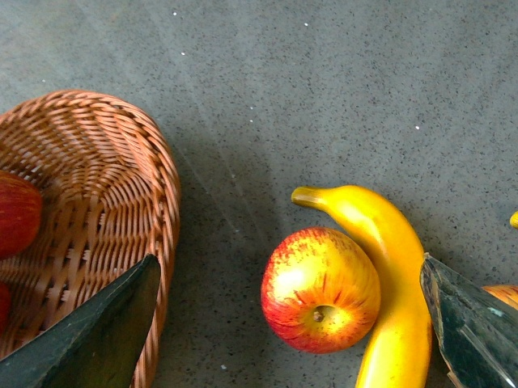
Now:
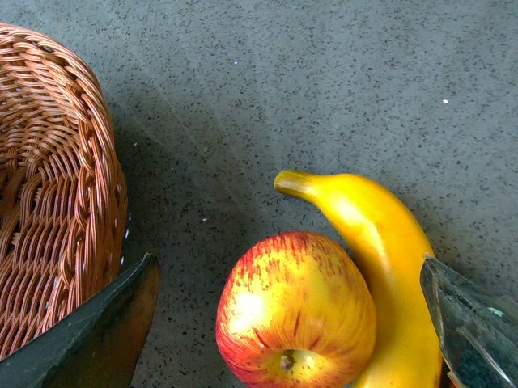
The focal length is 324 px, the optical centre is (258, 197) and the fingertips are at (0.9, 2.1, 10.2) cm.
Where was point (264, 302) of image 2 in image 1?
[299, 270]
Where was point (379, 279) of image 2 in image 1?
[379, 258]
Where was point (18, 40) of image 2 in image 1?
[94, 101]
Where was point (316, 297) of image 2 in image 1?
[336, 263]
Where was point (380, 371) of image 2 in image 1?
[386, 325]
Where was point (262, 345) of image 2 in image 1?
[300, 302]
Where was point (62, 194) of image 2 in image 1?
[123, 217]
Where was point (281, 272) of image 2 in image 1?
[309, 250]
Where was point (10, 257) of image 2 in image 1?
[83, 270]
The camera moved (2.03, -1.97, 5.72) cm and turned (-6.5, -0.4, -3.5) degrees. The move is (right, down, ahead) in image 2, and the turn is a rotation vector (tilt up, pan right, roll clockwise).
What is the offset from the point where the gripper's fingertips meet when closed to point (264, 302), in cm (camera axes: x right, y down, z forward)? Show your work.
Same point in image 1: (299, 270)
Lens distortion: small
Without the rotation = (299, 270) rotated by (6.5, 0.4, 3.5) degrees = (297, 235)
Shift in y = 235 - 302 = -67 px
Pixels from centre = 235 - 197 = 38 px
Depth = (focal length * move down - pixels from centre * move ahead) / shift = (324 * (-1.97) - 38 * 5.72) / (-67) = (-638.28 - 217.36) / (-67) = -855.64 / (-67) = 12.8 cm
Right of the camera = (x - centre x) * depth / focal length = (264 - 258) * 12.8 / 324 = 0.2 cm
Down from the camera = (y - centre y) * depth / focal length = (302 - 197) * 12.8 / 324 = 4.1 cm
Offset = (right, down, depth) - fingertips = (0.2, 4.1, 12.8) - (0.9, 2.1, 10.2) = (-0.7, 2.0, 2.6) cm
Between the fingers? no
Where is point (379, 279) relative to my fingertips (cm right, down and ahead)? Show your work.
Same point in image 1: (379, 258)
Lens distortion: small
Without the rotation = (379, 258) rotated by (6.5, 0.4, 3.5) degrees = (377, 228)
Shift in y = 228 - 279 = -51 px
Pixels from centre = 228 - 197 = 31 px
Depth = (focal length * move down - pixels from centre * move ahead) / shift = (324 * (-1.97) - 31 * 5.72) / (-51) = (-638.28 - 177.32) / (-51) = -815.6 / (-51) = 16.0 cm
Right of the camera = (x - centre x) * depth / focal length = (379 - 258) * 16.0 / 324 = 6.0 cm
Down from the camera = (y - centre y) * depth / focal length = (279 - 197) * 16.0 / 324 = 4.0 cm
Offset = (right, down, depth) - fingertips = (6.0, 4.0, 16.0) - (0.9, 2.1, 10.2) = (5.1, 1.9, 5.8) cm
Between the fingers? no
